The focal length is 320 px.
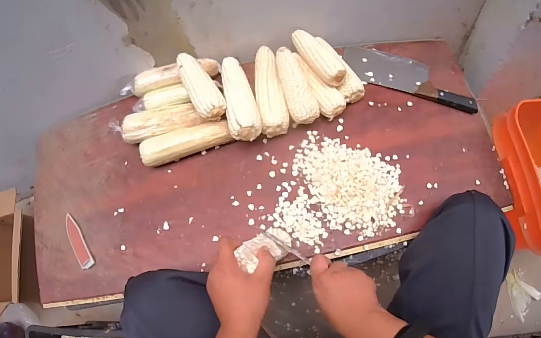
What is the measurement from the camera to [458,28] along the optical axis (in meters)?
0.61

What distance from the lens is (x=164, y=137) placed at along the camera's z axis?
1.698 feet

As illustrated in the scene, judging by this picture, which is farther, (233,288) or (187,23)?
(187,23)

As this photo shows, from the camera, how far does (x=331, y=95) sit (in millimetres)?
537

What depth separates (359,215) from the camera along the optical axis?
19.88 inches

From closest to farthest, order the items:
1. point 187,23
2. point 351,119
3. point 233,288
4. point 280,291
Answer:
1. point 233,288
2. point 187,23
3. point 351,119
4. point 280,291

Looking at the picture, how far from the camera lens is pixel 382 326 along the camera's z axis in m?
0.32

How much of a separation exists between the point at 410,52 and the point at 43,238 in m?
0.87

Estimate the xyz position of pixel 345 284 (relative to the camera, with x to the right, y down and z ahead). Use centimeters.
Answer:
(9.6, 14.6, 37.7)

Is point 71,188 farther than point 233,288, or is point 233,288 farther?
point 71,188

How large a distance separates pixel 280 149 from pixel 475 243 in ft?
1.15

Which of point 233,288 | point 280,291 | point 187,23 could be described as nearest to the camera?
point 233,288

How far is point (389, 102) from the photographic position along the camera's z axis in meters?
0.57

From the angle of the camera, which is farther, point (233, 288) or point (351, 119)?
point (351, 119)

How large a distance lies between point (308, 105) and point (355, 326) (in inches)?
13.70

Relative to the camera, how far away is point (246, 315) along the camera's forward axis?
345mm

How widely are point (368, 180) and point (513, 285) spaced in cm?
62.8

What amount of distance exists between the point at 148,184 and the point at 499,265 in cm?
60.7

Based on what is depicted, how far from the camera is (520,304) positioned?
64.9 cm

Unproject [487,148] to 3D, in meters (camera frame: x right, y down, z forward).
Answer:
(0.442, -0.058, 0.542)

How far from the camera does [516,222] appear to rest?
492 mm

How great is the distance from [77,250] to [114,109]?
0.978ft

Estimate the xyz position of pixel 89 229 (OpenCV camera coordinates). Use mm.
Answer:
(-347, 105, 529)
